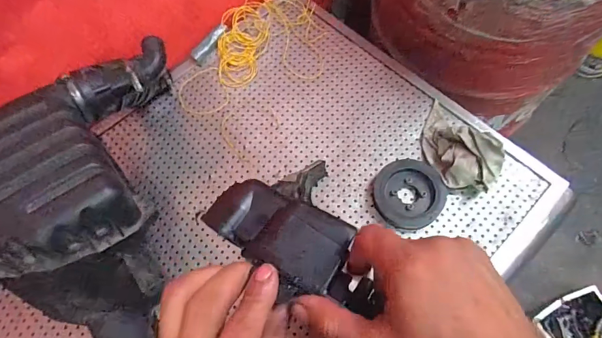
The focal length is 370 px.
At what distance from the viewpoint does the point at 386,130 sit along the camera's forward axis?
81.8 cm

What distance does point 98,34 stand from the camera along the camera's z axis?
0.759 m

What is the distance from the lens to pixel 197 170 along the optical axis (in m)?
0.808

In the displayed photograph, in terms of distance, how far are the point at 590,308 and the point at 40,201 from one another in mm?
1466

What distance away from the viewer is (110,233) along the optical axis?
0.527 m

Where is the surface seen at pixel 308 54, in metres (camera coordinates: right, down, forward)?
(0.018, -0.280, 0.906)

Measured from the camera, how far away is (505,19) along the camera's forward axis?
70.3 cm

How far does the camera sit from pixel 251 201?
0.923 ft

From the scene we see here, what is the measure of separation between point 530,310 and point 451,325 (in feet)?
4.126

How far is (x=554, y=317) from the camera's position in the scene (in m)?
1.167

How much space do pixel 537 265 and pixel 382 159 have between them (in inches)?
32.66

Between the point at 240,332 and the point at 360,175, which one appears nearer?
the point at 240,332

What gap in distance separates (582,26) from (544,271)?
845 mm

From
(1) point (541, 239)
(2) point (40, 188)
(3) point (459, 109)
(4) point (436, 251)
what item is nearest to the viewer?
(4) point (436, 251)

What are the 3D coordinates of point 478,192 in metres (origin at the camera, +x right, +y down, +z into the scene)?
(0.362, 0.049, 0.751)

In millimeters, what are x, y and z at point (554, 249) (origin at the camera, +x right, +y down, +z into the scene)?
(856, 272, 1236)

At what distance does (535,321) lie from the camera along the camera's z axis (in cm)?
116.4

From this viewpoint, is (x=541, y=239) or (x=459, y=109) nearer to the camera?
(x=541, y=239)

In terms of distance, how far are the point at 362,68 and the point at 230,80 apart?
316mm

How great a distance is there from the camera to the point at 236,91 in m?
0.870

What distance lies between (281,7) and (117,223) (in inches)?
26.44

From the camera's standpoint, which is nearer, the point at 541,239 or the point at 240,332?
the point at 240,332

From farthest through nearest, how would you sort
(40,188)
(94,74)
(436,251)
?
(94,74) → (40,188) → (436,251)
